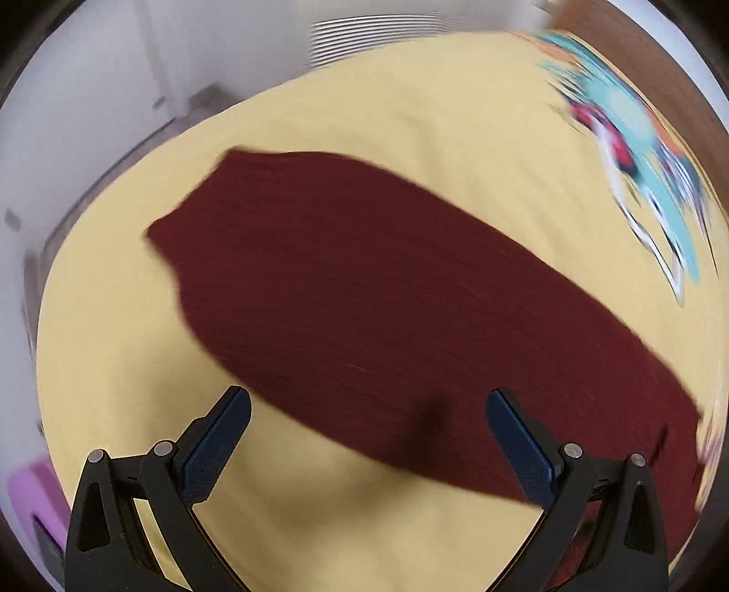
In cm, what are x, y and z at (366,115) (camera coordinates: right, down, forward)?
(-0.1, -15.9, 19.5)

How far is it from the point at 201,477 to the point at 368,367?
9.2 cm

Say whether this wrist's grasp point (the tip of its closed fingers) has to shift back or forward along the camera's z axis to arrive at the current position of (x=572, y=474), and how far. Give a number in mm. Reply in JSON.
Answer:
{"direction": "back", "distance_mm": 82}

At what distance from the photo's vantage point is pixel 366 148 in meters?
0.182

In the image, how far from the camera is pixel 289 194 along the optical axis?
0.160m

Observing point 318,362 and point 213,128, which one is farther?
point 213,128

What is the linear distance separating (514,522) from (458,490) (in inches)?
2.25

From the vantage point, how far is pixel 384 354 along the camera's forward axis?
138mm

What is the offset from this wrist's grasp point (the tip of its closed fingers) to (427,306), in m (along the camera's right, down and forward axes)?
(0.032, -0.035, 0.016)

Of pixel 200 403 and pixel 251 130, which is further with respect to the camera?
pixel 251 130

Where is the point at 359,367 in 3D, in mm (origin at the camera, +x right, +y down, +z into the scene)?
(-4, 30, 135)

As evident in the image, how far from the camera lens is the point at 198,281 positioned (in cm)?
14.0

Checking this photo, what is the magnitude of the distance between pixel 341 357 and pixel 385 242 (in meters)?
0.069

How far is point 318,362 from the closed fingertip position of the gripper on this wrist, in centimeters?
2.5

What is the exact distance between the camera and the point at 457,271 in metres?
0.155

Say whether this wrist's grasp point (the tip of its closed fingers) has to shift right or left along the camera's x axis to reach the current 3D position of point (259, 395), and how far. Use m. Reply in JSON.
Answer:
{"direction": "left", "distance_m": 0.054}

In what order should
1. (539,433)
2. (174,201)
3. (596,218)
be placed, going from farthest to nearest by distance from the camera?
(596,218)
(174,201)
(539,433)

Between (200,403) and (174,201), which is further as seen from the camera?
(174,201)

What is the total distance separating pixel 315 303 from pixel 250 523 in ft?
0.420

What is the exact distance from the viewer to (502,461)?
125mm

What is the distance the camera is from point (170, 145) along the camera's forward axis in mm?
174

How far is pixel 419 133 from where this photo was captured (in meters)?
0.193

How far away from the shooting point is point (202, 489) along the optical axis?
60mm

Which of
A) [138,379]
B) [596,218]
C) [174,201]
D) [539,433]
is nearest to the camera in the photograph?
[539,433]

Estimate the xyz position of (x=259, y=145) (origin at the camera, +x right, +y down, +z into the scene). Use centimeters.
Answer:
(-8.2, -12.1, 17.5)

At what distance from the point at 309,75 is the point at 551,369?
33.5 cm
